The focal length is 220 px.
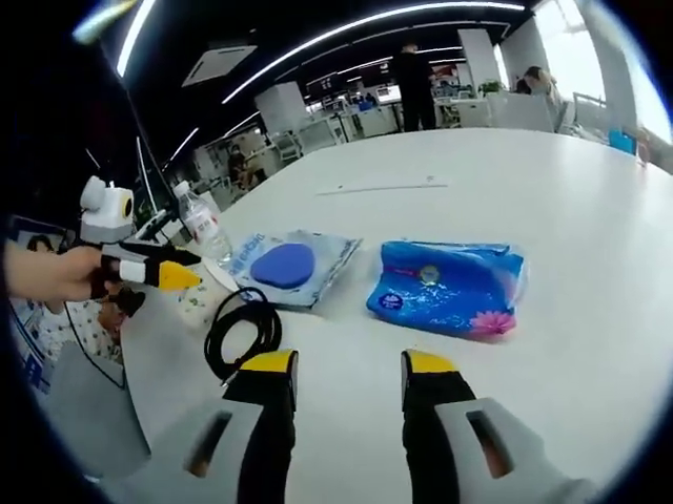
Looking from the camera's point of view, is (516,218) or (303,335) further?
(516,218)

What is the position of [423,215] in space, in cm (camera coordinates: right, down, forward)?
(10.9, -5.6, 29.8)

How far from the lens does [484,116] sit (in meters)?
1.887

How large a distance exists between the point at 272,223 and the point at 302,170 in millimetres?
417

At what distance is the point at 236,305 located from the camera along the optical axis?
272 mm

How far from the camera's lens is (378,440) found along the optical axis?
0.109m

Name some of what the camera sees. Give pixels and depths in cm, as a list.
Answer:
- tissue pack (447,289): 18.0 cm
- coil (240,331): 23.0 cm

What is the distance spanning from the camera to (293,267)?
0.278 m

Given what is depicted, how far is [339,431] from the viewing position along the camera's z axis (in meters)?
0.121

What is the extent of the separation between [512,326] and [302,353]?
0.179 metres

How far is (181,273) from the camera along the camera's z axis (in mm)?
182

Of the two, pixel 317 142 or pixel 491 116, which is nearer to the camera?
pixel 491 116

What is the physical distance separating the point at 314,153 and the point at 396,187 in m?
0.774

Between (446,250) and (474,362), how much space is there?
101mm

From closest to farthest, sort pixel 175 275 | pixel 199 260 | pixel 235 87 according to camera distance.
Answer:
pixel 175 275 → pixel 199 260 → pixel 235 87

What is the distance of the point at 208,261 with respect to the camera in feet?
0.845

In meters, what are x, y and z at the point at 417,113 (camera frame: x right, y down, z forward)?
(0.827, -1.630, 2.075)

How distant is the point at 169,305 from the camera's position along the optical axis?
0.342 metres
